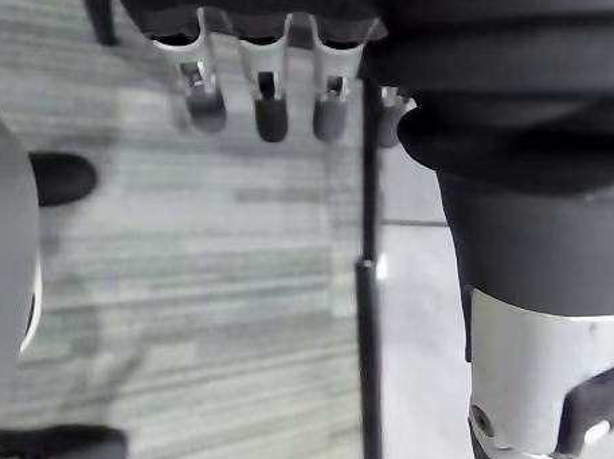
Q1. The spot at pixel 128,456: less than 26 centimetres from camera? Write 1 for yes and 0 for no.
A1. 0

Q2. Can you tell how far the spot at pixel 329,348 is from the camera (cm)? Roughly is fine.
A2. Approximately 72 centimetres.

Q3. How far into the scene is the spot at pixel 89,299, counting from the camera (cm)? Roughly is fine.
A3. Approximately 57 centimetres.

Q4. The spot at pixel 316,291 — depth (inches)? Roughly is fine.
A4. Approximately 28 inches.

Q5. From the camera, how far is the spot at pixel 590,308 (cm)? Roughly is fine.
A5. Approximately 8 centimetres.

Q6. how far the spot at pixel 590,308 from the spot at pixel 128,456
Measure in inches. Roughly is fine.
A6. Approximately 27 inches.

